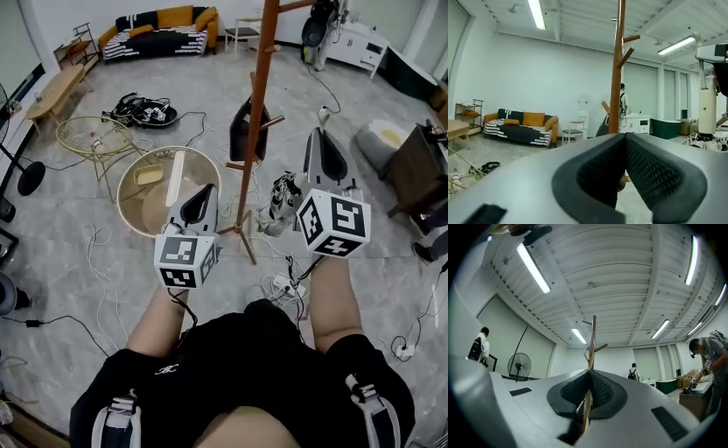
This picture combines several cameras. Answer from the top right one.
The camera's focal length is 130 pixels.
The surface at 633,11 lies at roughly 2.39 meters from the camera.
The camera is separated from the surface at 677,44 by 2.85 meters.
As for the surface at 714,47 and the surface at 689,61, the farther away is the surface at 689,61.
The camera sees the surface at 675,136 at a depth of 4.98 meters.
Along the camera's viewing axis, the surface at 575,58 is 4.74 meters out.
As the crow flies, the surface at 689,61 to the surface at 714,47 is 6.85 meters.
The depth at the surface at 526,73 is 4.60 meters.
As the crow flies, the surface at 575,58 to the surface at 677,44 is 3.81 meters.
